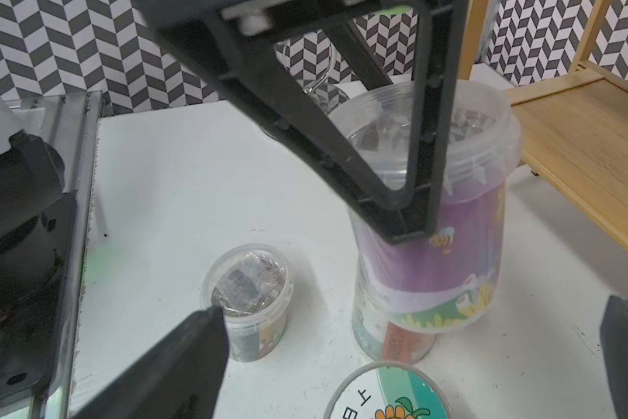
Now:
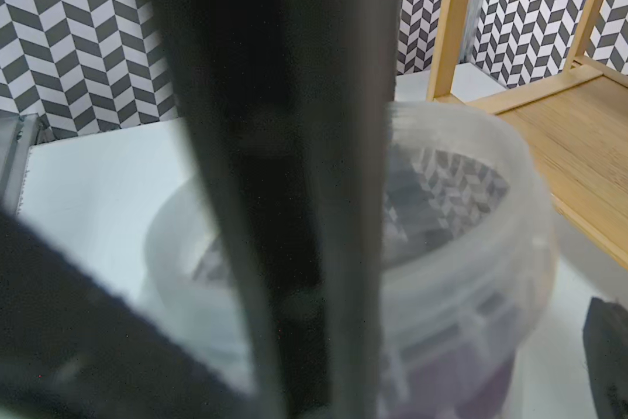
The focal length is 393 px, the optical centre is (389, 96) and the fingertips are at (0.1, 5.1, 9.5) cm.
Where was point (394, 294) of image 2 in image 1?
[447, 152]
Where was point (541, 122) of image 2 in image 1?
[544, 115]
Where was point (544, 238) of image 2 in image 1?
[514, 145]
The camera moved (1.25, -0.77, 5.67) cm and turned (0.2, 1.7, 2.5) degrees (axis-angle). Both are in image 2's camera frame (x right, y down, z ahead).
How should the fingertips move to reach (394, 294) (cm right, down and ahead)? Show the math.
Same point in image 1: (447, 152)
Lens distortion: small
Without the rotation = (447, 152) rotated by (-0.2, -1.7, -2.5) degrees = (438, 151)
Disparity in y = 151 - 294 = -143 px
Pixels from centre = 151 - 96 = 55 px
Depth = (focal length × move down - pixels from centre × move ahead) / disparity = (393 × (-0.77) - 55 × 5.67) / (-143) = (-302.61 - 311.85) / (-143) = -614.46 / (-143) = 4.3 cm
Right of the camera ≈ 0.0 cm
Down from the camera ≈ 2.0 cm
From the fingertips = (right, down, depth) - fingertips = (0.0, 2.0, 4.3) - (0.1, 5.1, 9.5) = (-0.1, -3.1, -5.2) cm
If I closed now, would that point be between the fingertips? no
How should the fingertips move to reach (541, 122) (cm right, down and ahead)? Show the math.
Same point in image 1: (544, 115)
Lens distortion: small
Without the rotation = (544, 115) rotated by (-0.2, -1.7, -2.5) degrees = (531, 110)
Disparity in y = 110 - 122 = -12 px
Pixels from centre = 110 - 96 = 14 px
Depth = (focal length × move down - pixels from centre × move ahead) / disparity = (393 × (-0.77) - 14 × 5.67) / (-12) = (-302.61 - 79.38) / (-12) = -381.99 / (-12) = 31.8 cm
Right of the camera = (x - centre x) × depth / focal length = (541 - 389) × 31.8 / 393 = 12.3 cm
Down from the camera = (y - centre y) × depth / focal length = (122 - 96) × 31.8 / 393 = 2.1 cm
From the fingertips = (right, down, depth) - fingertips = (12.3, 2.1, 31.8) - (0.1, 5.1, 9.5) = (12.2, -3.0, 22.3) cm
If I closed now, would that point be between the fingertips? no
